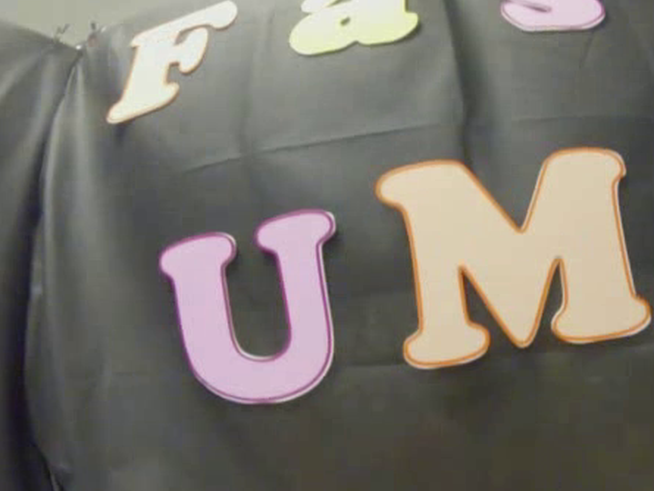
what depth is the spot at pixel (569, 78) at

approximately 671 millimeters

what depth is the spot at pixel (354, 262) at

approximately 683 millimeters

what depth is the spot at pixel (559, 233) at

approximately 608 millimeters

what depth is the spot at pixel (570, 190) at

approximately 618 millimeters

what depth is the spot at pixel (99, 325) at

approximately 810 millimeters

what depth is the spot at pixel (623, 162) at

approximately 610 millimeters

